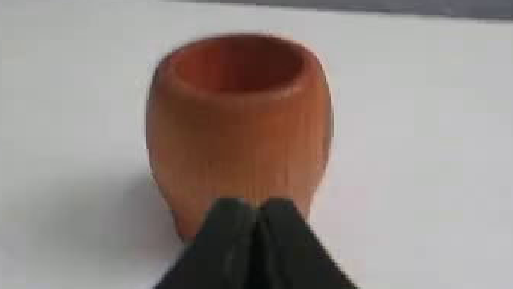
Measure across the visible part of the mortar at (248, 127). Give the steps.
Physical size ≈ 10.0 cm
Edge pixels: (148, 147), (331, 111)
Size in the image = √((331 - 148)² + (147 - 111)²) = 187 px
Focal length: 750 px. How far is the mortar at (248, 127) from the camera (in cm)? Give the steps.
Depth = focal length × physical size / size in the image = 750 × 10.0 / 187 = 40.1 cm
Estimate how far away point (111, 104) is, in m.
0.579
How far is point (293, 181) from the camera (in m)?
0.390
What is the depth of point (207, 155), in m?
0.373
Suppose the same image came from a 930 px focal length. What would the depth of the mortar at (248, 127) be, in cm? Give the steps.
Depth = focal length × physical size / size in the image = 930 × 10.0 / 187 = 49.7 cm
